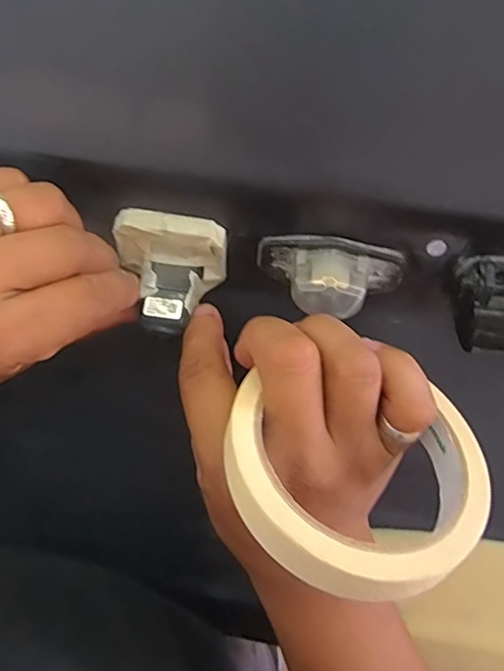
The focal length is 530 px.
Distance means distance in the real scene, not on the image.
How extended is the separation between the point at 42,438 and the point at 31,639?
14.2 centimetres

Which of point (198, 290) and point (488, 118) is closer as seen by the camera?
point (198, 290)

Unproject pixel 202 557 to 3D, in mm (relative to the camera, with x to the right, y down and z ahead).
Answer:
(-35, 151, 395)

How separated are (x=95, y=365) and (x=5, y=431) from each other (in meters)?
0.077

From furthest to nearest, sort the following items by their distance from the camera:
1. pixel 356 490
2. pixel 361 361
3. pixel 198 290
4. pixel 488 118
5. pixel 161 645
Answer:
pixel 488 118
pixel 161 645
pixel 198 290
pixel 356 490
pixel 361 361

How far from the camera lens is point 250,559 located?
10.94 inches

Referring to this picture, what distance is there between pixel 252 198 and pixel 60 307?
9.7 centimetres

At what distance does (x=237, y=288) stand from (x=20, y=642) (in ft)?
0.701

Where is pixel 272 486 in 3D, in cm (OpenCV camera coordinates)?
(0.7, 4.9, 18.6)

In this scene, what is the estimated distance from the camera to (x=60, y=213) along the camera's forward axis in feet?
0.697

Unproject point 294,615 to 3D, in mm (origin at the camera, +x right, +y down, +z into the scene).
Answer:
(20, 132, 276)

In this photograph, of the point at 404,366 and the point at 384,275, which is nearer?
the point at 404,366

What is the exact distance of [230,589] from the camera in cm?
38.1

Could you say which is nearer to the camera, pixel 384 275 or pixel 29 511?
pixel 384 275

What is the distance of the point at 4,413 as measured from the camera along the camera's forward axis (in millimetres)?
397

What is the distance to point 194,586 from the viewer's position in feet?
1.278

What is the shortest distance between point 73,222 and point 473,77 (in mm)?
337

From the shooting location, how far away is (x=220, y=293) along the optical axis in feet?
0.912

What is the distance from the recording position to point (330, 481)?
222mm

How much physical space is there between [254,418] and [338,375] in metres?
0.035

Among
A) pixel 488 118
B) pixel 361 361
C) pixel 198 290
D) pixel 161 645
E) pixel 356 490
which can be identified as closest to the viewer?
pixel 361 361

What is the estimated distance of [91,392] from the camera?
41.3cm

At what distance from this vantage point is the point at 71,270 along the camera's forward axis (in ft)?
0.693
